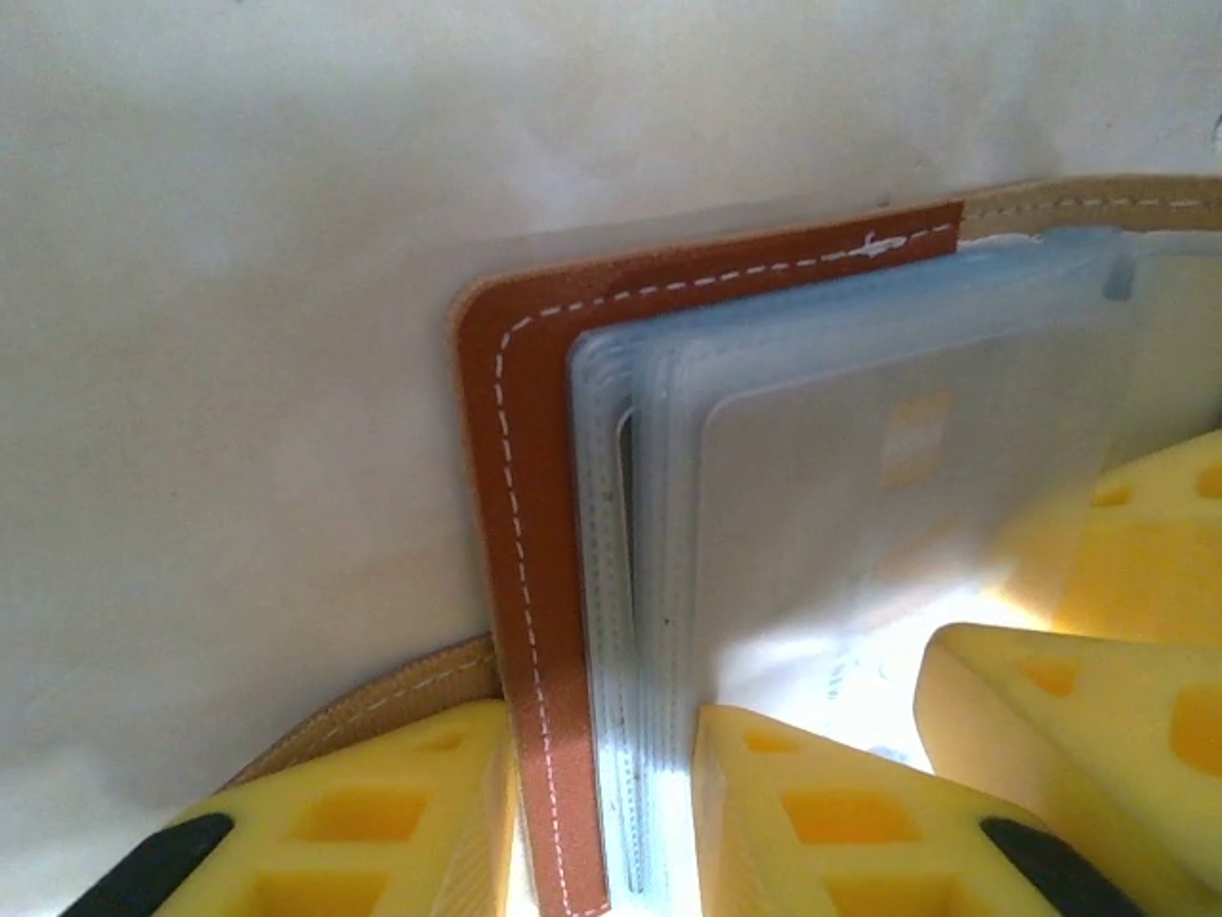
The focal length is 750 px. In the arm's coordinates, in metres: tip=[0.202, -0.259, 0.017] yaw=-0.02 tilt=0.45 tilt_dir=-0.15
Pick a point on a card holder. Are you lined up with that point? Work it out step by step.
Card holder: at (531, 440)
Going straight down, the gripper lands at: (604, 739)
Gap right in the image ≈ -0.008 m
Gap up in the image ≈ 0.043 m
Image right, in the arm's axes = (cos(yaw), sin(yaw)) = (cos(-0.02), sin(-0.02)) = (1.000, -0.020)
Image up, in the arm's axes = (-sin(yaw), cos(yaw)) = (0.020, 1.000)
Move = gap right * image right + gap up * image up = -0.008 * (1.000, -0.020) + 0.043 * (0.020, 1.000) = (-0.007, 0.043) m
Goal = tip + move = (0.202, -0.259) + (-0.007, 0.043) = (0.195, -0.216) m
Distance to move = sqrt((-0.007)^2 + 0.043^2) = 0.044 m
Lined up (within 0.02 m)? 0.044 >= 0.02, so no
